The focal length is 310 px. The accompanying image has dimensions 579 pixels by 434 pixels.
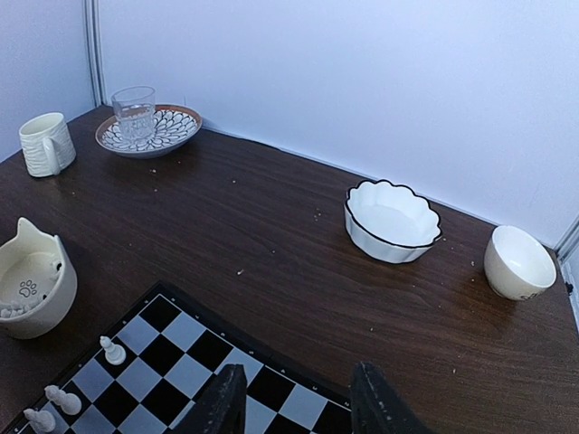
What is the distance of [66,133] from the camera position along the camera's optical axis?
42.9 cm

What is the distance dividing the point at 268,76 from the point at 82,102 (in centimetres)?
54.2

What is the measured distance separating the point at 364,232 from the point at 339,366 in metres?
0.162

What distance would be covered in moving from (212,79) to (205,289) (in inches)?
17.32

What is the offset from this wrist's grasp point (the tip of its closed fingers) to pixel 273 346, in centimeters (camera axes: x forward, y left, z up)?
(18.7, 2.1, -7.3)

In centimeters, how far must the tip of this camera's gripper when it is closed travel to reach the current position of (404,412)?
4.1

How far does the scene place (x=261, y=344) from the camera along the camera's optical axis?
0.274 m

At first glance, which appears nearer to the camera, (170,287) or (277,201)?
(170,287)

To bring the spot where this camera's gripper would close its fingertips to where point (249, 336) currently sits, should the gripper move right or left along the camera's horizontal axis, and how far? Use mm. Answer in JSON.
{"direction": "left", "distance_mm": 45}

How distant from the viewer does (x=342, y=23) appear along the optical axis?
16.88 inches

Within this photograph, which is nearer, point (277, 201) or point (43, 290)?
point (43, 290)

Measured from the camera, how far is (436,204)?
0.508 metres

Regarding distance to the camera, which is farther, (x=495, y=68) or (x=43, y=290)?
(x=495, y=68)

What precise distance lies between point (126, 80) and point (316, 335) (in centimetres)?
72.4

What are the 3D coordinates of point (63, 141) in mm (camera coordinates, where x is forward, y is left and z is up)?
(420, 400, 128)

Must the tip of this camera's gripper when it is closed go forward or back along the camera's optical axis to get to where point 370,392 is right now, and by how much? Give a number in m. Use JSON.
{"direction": "back", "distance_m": 0.018}

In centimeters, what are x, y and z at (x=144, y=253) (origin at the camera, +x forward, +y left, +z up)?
(34.0, 18.1, -4.7)

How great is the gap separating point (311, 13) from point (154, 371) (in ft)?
1.757

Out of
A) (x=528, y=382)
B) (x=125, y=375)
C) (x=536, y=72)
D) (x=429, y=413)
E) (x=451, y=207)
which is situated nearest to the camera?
(x=125, y=375)

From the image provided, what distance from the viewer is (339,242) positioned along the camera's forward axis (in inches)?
15.87

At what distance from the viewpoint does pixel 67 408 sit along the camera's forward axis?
168 mm

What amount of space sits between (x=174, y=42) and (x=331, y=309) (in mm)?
592

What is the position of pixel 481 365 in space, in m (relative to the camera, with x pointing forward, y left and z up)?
(0.276, -0.214, -0.172)

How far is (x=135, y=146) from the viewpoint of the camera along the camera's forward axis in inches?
19.89

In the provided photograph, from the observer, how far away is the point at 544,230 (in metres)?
0.482

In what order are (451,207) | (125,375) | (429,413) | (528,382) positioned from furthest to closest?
1. (451,207)
2. (528,382)
3. (429,413)
4. (125,375)

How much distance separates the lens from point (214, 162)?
51.1 centimetres
